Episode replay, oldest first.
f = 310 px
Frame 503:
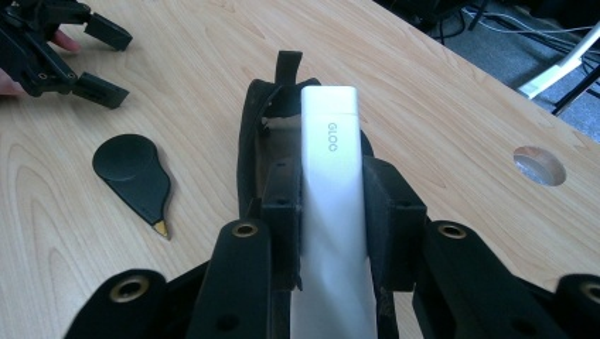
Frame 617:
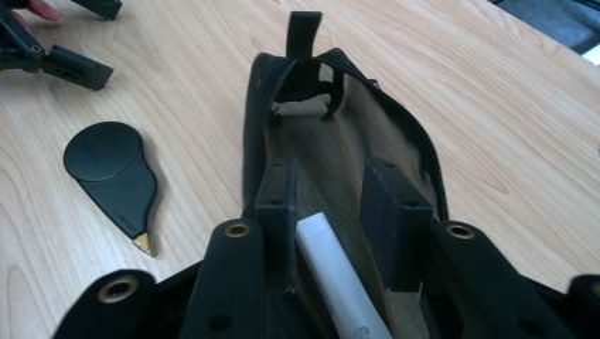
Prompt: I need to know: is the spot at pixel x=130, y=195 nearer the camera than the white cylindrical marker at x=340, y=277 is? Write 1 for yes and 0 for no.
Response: 0

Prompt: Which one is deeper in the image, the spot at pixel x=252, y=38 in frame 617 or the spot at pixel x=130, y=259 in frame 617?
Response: That's the spot at pixel x=252, y=38 in frame 617.

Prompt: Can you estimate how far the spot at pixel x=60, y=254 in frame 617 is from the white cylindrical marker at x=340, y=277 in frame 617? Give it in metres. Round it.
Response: Looks like 0.17 m.

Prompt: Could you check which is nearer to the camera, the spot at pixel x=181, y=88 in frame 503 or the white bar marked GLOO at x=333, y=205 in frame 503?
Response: The white bar marked GLOO at x=333, y=205 in frame 503, I think.

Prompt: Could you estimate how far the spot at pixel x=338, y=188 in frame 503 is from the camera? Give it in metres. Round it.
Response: The spot at pixel x=338, y=188 in frame 503 sits about 0.10 m away.

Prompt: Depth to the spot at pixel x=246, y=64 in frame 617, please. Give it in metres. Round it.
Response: Looks like 0.27 m.

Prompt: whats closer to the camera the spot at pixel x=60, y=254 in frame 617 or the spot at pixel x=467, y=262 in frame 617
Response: The spot at pixel x=467, y=262 in frame 617, by the look of it.

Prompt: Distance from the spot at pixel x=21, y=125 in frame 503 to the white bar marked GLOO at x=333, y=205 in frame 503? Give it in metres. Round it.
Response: roughly 0.33 m

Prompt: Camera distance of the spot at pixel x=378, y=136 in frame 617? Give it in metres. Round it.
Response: Approximately 0.23 m.

